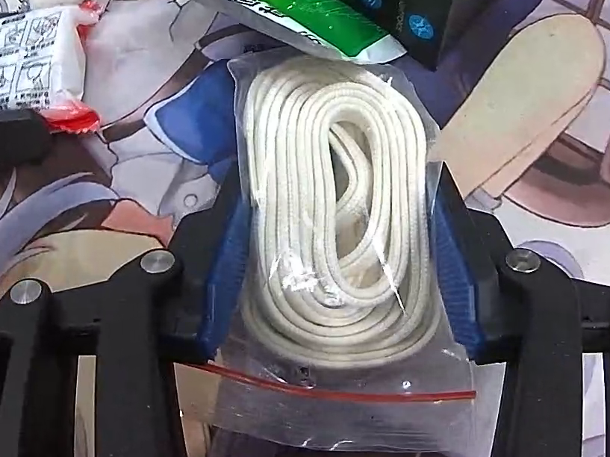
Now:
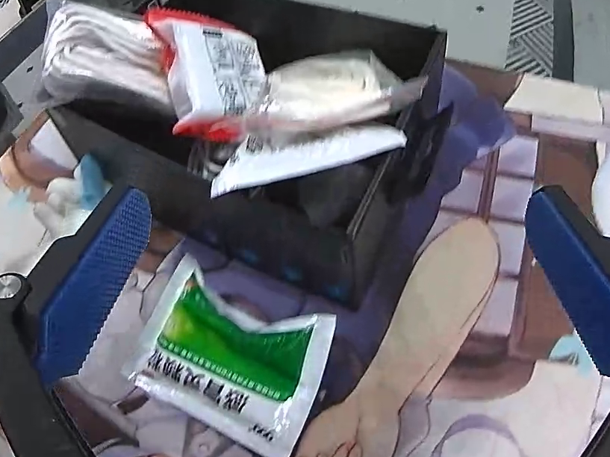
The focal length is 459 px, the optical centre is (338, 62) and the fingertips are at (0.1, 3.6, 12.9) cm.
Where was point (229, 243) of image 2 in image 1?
out of view
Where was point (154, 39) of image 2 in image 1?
out of view
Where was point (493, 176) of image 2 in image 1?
out of view
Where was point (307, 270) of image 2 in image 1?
out of view
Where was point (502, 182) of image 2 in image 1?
out of view
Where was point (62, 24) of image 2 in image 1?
out of view
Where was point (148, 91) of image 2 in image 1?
out of view
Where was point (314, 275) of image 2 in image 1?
[398, 1]
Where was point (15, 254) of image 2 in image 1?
out of view
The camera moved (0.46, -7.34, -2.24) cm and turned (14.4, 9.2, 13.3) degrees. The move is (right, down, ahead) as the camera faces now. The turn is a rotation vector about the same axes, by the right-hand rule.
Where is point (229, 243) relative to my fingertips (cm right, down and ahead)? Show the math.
In image 1: out of view, so can't triangulate
Depth ≈ 18.7 cm
Right of the camera ≈ -4.8 cm
Down from the camera ≈ 7.9 cm
From the fingertips = (right, down, depth) - fingertips = (-4.8, 7.9, 18.7) - (0.1, 3.6, 12.9) = (-4.9, 4.3, 5.8) cm
Is that point where the fingertips would close? no
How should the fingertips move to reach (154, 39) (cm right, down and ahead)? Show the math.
In image 1: out of view, so can't triangulate
Depth ≈ 22.4 cm
Right of the camera ≈ -9.5 cm
Down from the camera ≈ -1.2 cm
From the fingertips = (right, down, depth) - fingertips = (-9.5, -1.2, 22.4) - (0.1, 3.6, 12.9) = (-9.6, -4.8, 9.5) cm
Is that point where the fingertips would close? no
